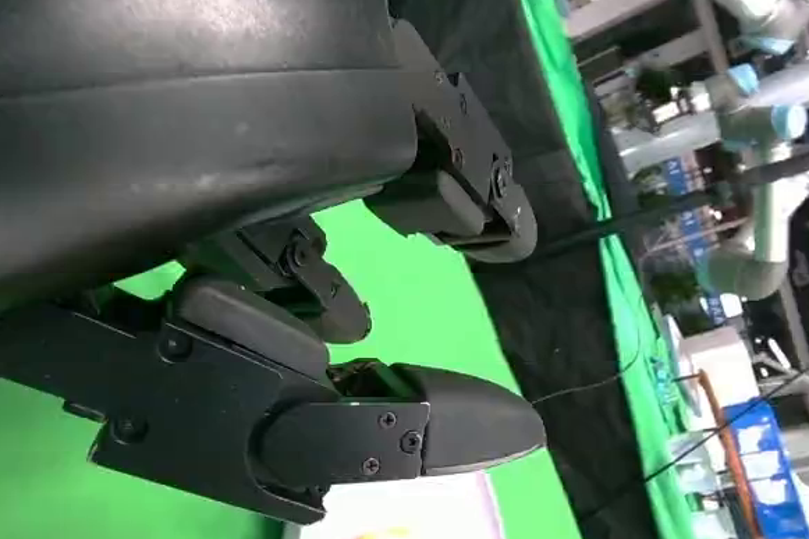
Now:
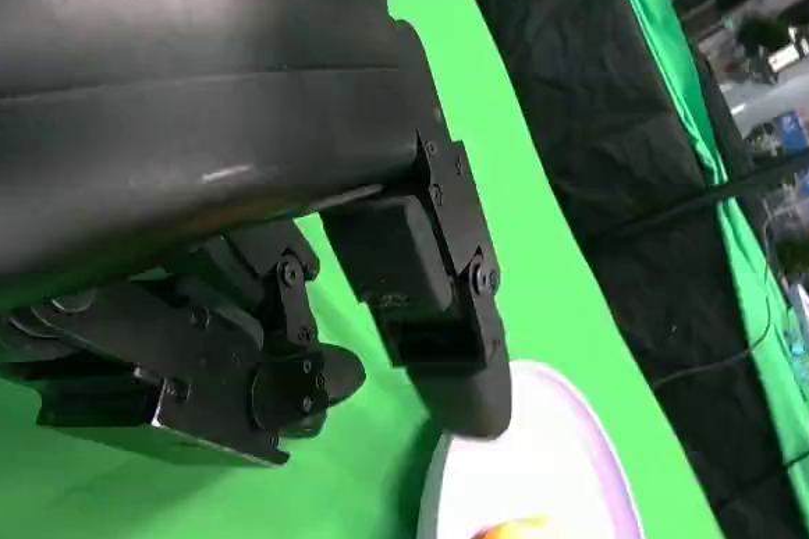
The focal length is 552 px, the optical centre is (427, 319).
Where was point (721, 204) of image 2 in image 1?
[604, 238]
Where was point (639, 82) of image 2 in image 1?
[538, 120]
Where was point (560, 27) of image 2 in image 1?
[470, 58]
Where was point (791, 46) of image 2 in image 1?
[672, 103]
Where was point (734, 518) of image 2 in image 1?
[600, 528]
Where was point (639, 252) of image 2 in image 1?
[529, 277]
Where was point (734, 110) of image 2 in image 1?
[622, 152]
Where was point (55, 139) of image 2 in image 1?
on the gripper
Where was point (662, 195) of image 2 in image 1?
[552, 226]
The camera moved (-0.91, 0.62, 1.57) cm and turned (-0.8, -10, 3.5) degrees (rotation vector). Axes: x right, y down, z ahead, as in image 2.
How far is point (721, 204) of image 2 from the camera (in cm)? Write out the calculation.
Match in image 1: (604, 238)
Lens distortion: small
Without the rotation = (604, 238) rotated by (0.8, 10, -3.5) degrees = (712, 209)
Shift in x = 712 - 721 = -9 px, too small to triangulate
Depth by eye ≈ 73.9 cm
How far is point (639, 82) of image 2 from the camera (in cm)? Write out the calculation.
Match in image 1: (538, 120)
Lens distortion: small
Without the rotation = (538, 120) rotated by (0.8, 10, -3.5) degrees = (630, 91)
Shift in x = 630 - 639 = -9 px, too small to triangulate
Depth by eye ≈ 74.1 cm
